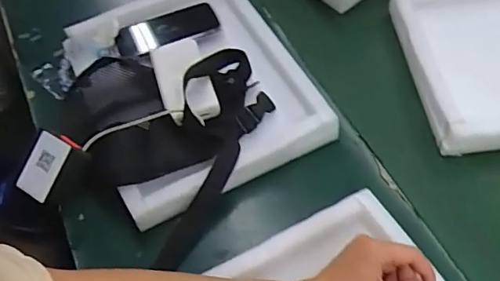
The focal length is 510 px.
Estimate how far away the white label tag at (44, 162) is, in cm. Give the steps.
Edge pixels: (58, 137), (29, 195)
Actual span ≈ 8.2 cm
Span in the image = sqrt((58 - 29)^2 + (195 - 137)^2) = 65 px
Distance = focal length * actual span / span in the image = 510 * 8.2 / 65 = 64.3 cm
